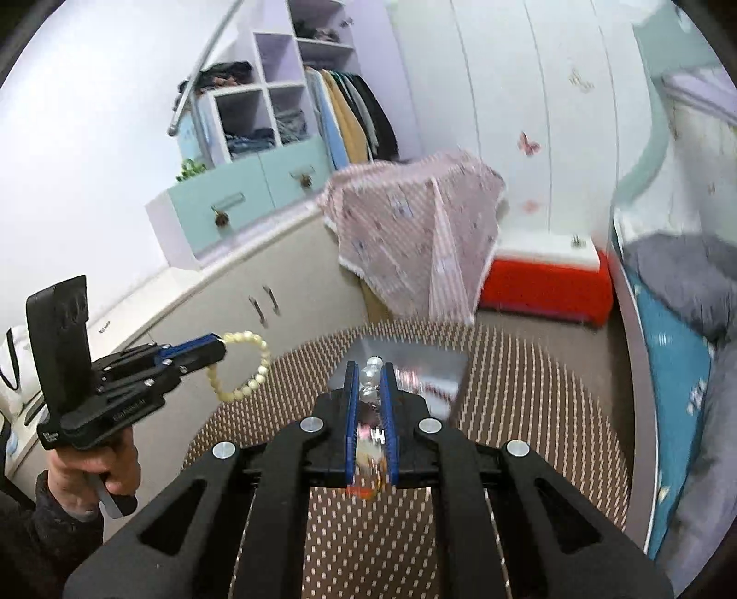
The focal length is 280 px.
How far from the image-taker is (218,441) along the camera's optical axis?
33.2cm

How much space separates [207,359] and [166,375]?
0.039 metres

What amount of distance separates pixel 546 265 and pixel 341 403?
137.0 centimetres

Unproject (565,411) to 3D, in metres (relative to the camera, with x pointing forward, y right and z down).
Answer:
(0.262, 0.239, 0.133)

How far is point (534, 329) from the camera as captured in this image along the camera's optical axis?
128.3 cm

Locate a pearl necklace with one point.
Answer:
(371, 371)

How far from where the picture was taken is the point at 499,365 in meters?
0.352

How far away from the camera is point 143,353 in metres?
0.181

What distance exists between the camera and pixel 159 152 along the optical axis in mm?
849

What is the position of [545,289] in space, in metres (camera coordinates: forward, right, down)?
(1.190, 0.864, -0.051)

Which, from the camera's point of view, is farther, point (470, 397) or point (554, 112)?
point (554, 112)

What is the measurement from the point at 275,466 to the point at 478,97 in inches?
64.54

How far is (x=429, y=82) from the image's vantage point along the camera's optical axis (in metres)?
1.186

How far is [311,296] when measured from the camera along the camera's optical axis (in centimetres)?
110.6

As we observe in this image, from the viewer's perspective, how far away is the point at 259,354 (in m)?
0.927

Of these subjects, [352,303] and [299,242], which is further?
[352,303]

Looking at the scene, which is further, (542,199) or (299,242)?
(542,199)

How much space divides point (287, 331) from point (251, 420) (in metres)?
0.680
